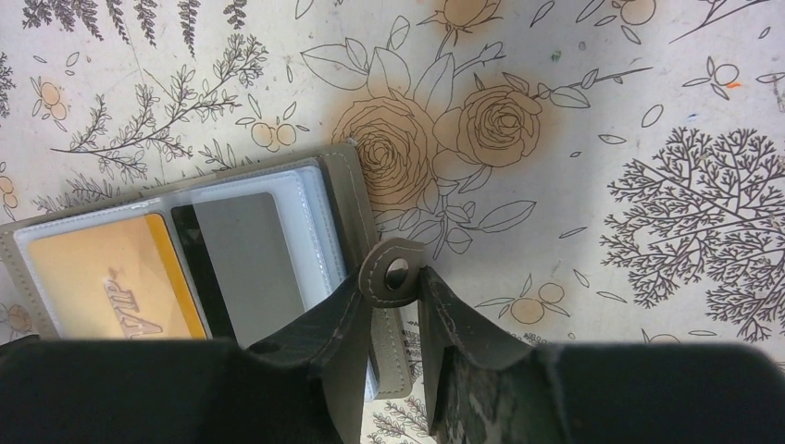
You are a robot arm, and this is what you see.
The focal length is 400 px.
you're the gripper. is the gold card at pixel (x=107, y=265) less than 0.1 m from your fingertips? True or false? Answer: False
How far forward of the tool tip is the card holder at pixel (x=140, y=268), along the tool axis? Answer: 11 mm or so.
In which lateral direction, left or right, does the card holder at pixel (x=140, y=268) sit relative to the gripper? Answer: Looks like left.
